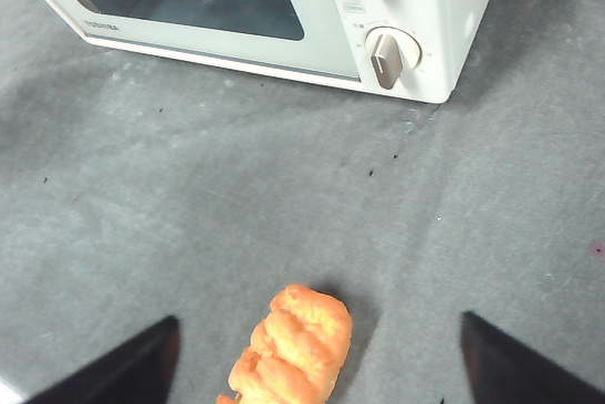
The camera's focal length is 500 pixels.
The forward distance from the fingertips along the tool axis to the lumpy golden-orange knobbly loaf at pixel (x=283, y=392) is 4.9 in.
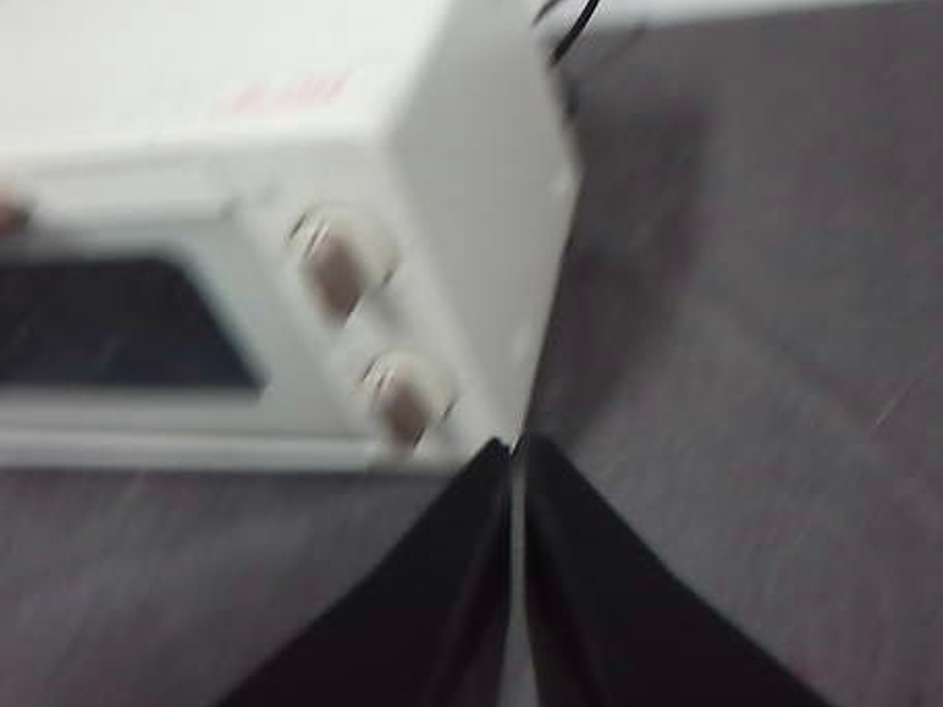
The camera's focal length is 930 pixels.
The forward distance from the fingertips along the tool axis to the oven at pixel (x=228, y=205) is 7.9 in.
